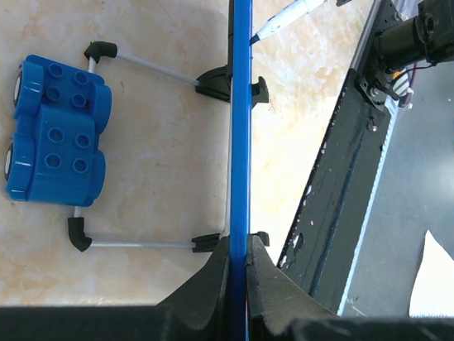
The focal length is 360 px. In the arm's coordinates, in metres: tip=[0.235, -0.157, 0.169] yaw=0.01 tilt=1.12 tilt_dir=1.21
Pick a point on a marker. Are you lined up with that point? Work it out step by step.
Marker: pixel (289, 18)
Going straight down, the gripper lands at: (114, 243)
Offset right in the image ≈ 0.032 m
Offset up in the image ≈ 0.117 m
Image right, in the arm's axes = (cos(yaw), sin(yaw)) = (cos(0.01), sin(0.01)) = (1.000, 0.010)
Image up, in the arm's axes = (-sin(yaw), cos(yaw)) = (-0.010, 1.000)
Move = offset right × image right + offset up × image up = 0.032 × (1.000, 0.010) + 0.117 × (-0.010, 1.000) = (0.031, 0.117) m
Goal = tip + move = (0.235, -0.157) + (0.031, 0.117) = (0.266, -0.040) m
Length of the move = √(0.031² + 0.117²) = 0.121 m
Lined up (within 0.02 m)? 0.121 ≥ 0.02, so no
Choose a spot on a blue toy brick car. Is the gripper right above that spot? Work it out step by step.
Blue toy brick car: pixel (54, 159)
Going straight down, the gripper lands at: (114, 243)
Offset right in the image ≈ -0.052 m
Offset up in the image ≈ 0.051 m
Image right, in the arm's axes = (cos(yaw), sin(yaw)) = (cos(0.01), sin(0.01)) = (1.000, 0.010)
Image up, in the arm's axes = (-sin(yaw), cos(yaw)) = (-0.010, 1.000)
Move = offset right × image right + offset up × image up = -0.052 × (1.000, 0.010) + 0.051 × (-0.010, 1.000) = (-0.053, 0.050) m
Goal = tip + move = (0.235, -0.157) + (-0.053, 0.050) = (0.182, -0.107) m
Length of the move = √((-0.053)² + 0.050²) = 0.073 m
Lined up (within 0.02 m)? 0.073 ≥ 0.02, so no
